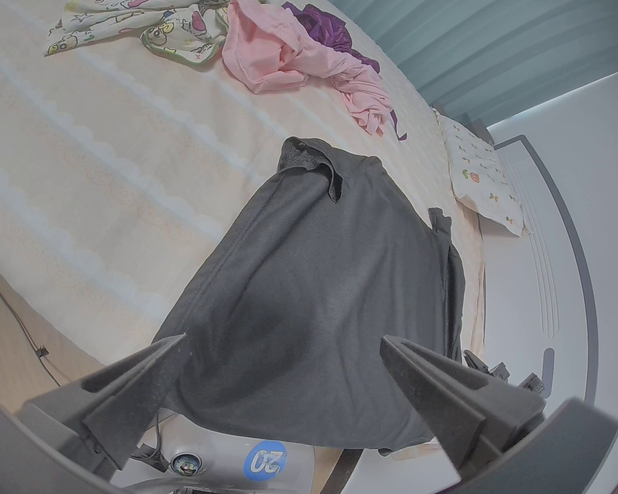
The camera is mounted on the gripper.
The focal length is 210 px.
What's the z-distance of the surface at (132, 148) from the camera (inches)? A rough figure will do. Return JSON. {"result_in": 5}
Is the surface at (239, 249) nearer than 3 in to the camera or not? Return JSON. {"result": false}
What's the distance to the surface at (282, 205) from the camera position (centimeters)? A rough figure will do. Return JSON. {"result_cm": 21}
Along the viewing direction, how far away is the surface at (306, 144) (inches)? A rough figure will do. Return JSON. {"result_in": 9}
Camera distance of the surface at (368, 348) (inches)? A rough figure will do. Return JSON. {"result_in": 10}
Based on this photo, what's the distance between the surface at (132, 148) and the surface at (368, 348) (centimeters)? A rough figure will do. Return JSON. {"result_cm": 33}
